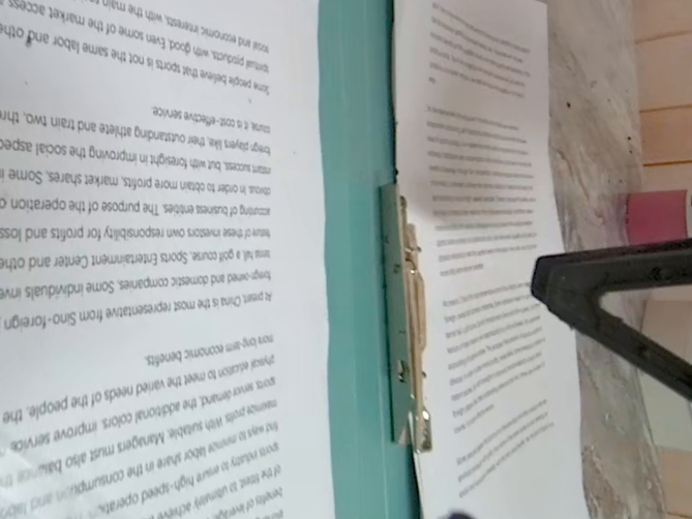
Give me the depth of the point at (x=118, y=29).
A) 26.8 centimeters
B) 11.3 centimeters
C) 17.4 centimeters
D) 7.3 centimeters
C) 17.4 centimeters
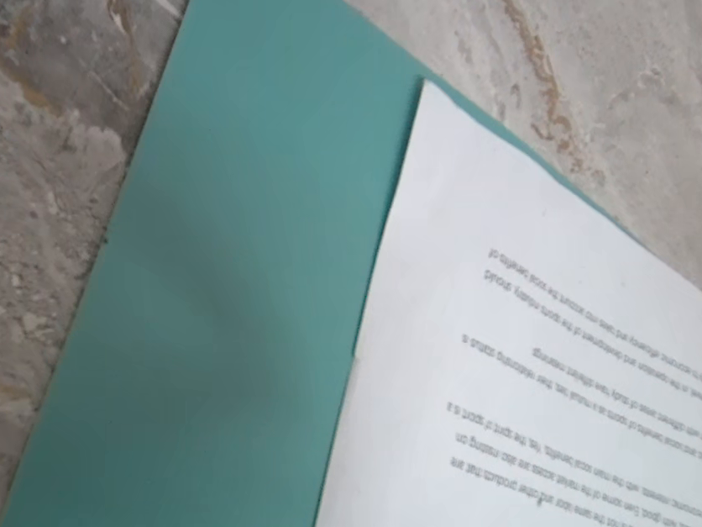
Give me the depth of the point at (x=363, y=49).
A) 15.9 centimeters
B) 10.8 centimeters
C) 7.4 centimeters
A) 15.9 centimeters
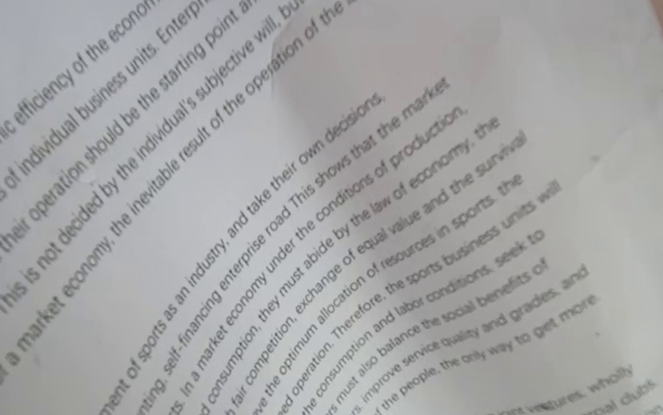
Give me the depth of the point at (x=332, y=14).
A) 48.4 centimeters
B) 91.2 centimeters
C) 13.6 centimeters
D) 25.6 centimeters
C) 13.6 centimeters
